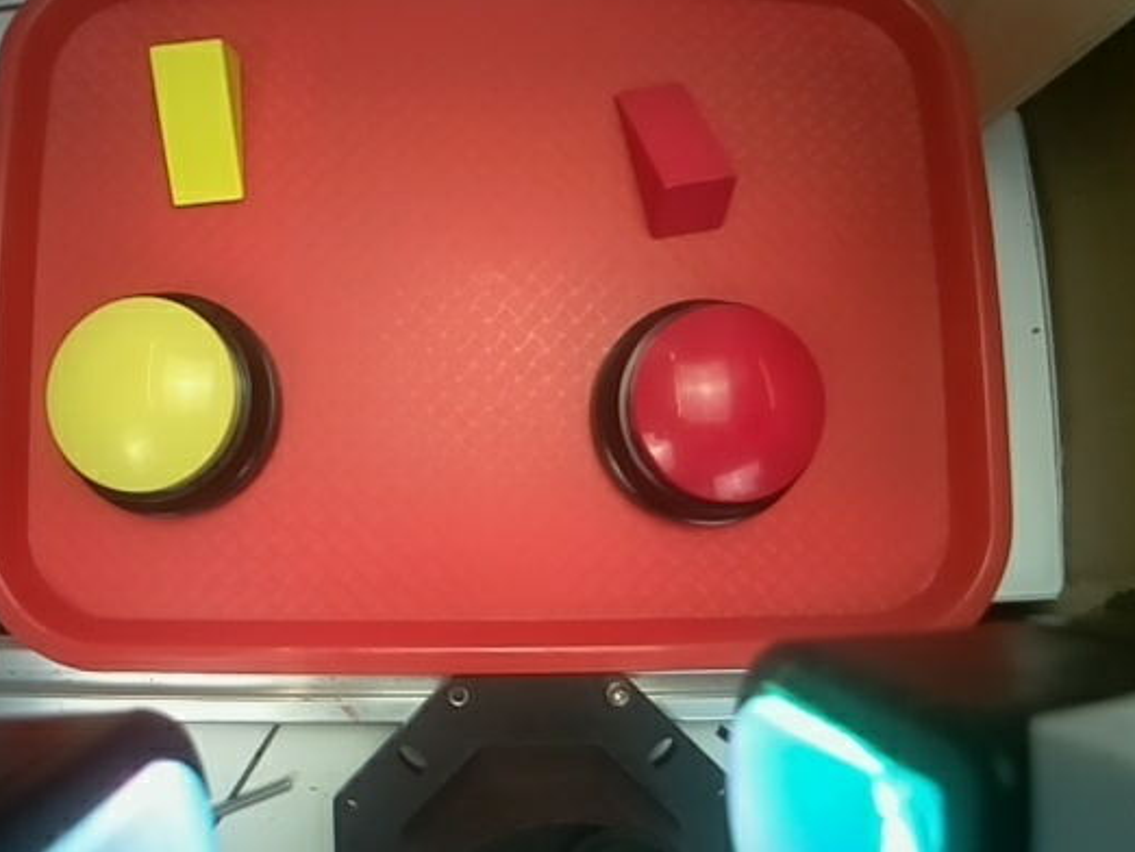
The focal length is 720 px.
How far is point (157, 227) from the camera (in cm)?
30.1
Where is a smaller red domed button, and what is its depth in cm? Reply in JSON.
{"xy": [727, 401], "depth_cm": 26.7}
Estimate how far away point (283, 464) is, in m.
0.297
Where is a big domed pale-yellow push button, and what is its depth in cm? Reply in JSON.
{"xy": [148, 396], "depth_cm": 26.1}
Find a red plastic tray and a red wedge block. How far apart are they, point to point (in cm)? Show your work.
Red plastic tray: pixel (475, 620), depth ~ 29.7 cm
Red wedge block: pixel (679, 159), depth ~ 29.0 cm
Offset in the image plane ~ 20.7 cm
Depth offset = 29.7 - 29.0 = 0.7 cm
Distance = sqrt(offset in the image plane**2 + depth offset**2) = sqrt(20.7**2 + 0.7**2) = 20.7 cm
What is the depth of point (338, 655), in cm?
28.1
